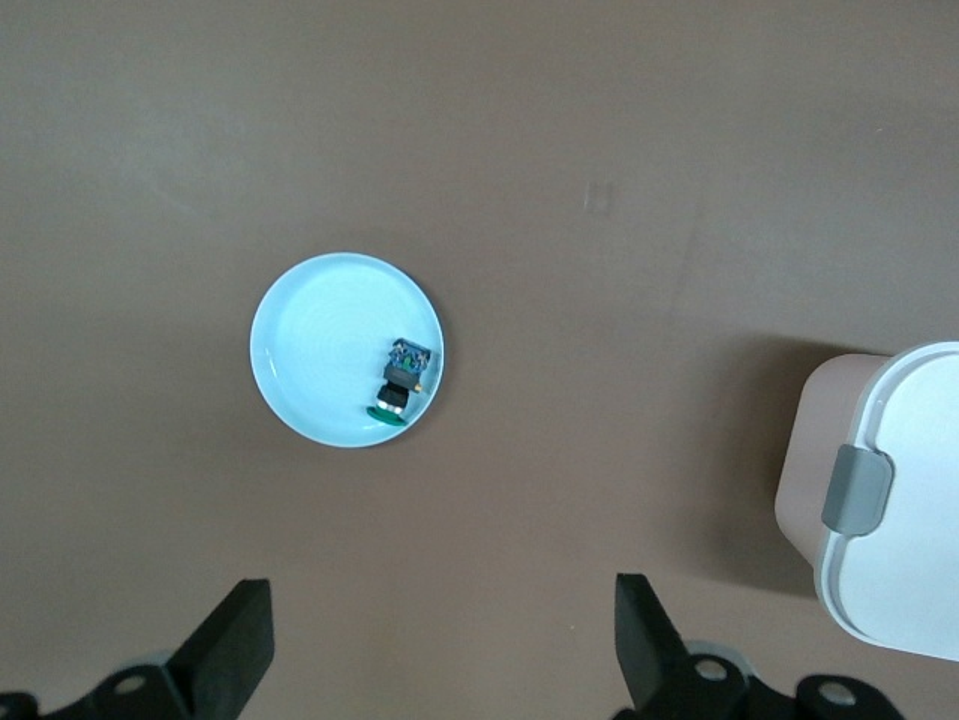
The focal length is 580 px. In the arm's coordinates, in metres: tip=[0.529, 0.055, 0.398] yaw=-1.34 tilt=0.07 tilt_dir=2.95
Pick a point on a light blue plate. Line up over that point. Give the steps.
Light blue plate: pixel (315, 338)
Where the gripper would land: (485, 368)
Offset right in the picture ≈ -0.164 m
Offset up in the picture ≈ 0.031 m
Picture right, in the arm's axes = (cos(yaw), sin(yaw)) = (cos(-1.34), sin(-1.34)) = (0.229, -0.973)
Picture up, in the arm's axes = (-sin(yaw), cos(yaw)) = (0.973, 0.229)
Move = offset right × picture right + offset up × picture up = -0.164 × (0.229, -0.973) + 0.031 × (0.973, 0.229) = (-0.007, 0.167) m
Goal = tip + move = (0.529, 0.055) + (-0.007, 0.167) = (0.522, 0.222) m
Length of the move = √((-0.007)² + 0.167²) = 0.167 m
Lined up already (within 0.02 m)? 0.167 ≥ 0.02, so no
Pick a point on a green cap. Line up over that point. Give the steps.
Green cap: pixel (403, 380)
Where the gripper would land: (485, 368)
Offset right in the picture ≈ -0.075 m
Offset up in the picture ≈ -0.006 m
Picture right, in the arm's axes = (cos(yaw), sin(yaw)) = (cos(-1.34), sin(-1.34)) = (0.229, -0.973)
Picture up, in the arm's axes = (-sin(yaw), cos(yaw)) = (0.973, 0.229)
Move = offset right × picture right + offset up × picture up = -0.075 × (0.229, -0.973) + (-0.006) × (0.973, 0.229) = (-0.023, 0.072) m
Goal = tip + move = (0.529, 0.055) + (-0.023, 0.072) = (0.506, 0.127) m
Length of the move = √((-0.023)² + 0.072²) = 0.076 m
Lined up already (within 0.02 m)? 0.076 ≥ 0.02, so no
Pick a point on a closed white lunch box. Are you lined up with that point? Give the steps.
Closed white lunch box: pixel (901, 512)
Where the gripper would land: (485, 368)
Offset right in the picture ≈ 0.305 m
Offset up in the picture ≈ -0.087 m
Picture right, in the arm's axes = (cos(yaw), sin(yaw)) = (cos(-1.34), sin(-1.34)) = (0.229, -0.973)
Picture up, in the arm's axes = (-sin(yaw), cos(yaw)) = (0.973, 0.229)
Move = offset right × picture right + offset up × picture up = 0.305 × (0.229, -0.973) + (-0.087) × (0.973, 0.229) = (-0.015, -0.317) m
Goal = tip + move = (0.529, 0.055) + (-0.015, -0.317) = (0.514, -0.262) m
Length of the move = √((-0.015)² + (-0.317)²) = 0.317 m
Lined up (within 0.02 m)? 0.317 ≥ 0.02, so no
